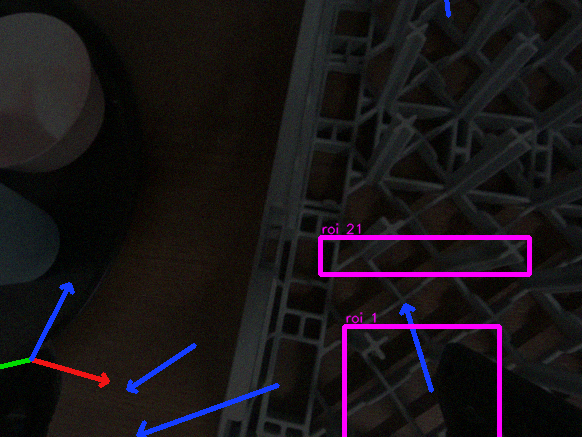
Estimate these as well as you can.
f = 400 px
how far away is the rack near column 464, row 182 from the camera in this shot 23.2 centimetres
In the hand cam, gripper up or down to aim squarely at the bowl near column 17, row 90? up
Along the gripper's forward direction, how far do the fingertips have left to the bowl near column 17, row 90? 25.7 centimetres
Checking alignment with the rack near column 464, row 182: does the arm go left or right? right
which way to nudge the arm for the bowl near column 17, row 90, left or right left
